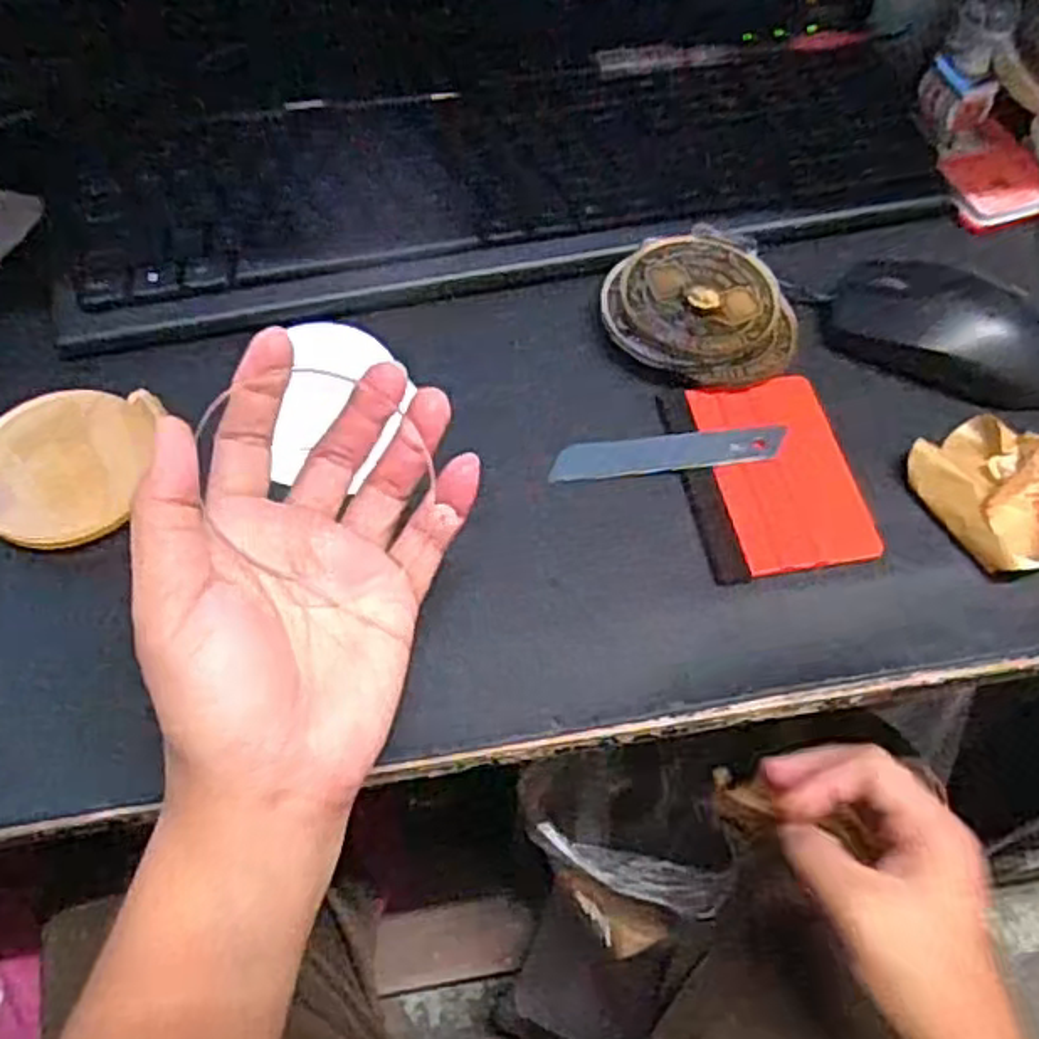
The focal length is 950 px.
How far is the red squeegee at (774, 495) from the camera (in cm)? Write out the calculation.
Edge pixels: (743, 389), (803, 571)
True span ≈ 8.3 cm
Span in pixels = √((803 - 743)² + (571 - 389)²) = 192 px
Distance from the camera = focal length × true span / span in pixels = 950 × 8.3 / 192 = 41.1 cm
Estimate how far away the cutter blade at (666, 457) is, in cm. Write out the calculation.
Edge pixels: (551, 466), (781, 443)
True span ≈ 10.1 cm
Span in pixels = √((781 - 551)² + (466 - 443)²) = 231 px
Distance from the camera = focal length × true span / span in pixels = 950 × 10.1 / 231 = 41.5 cm
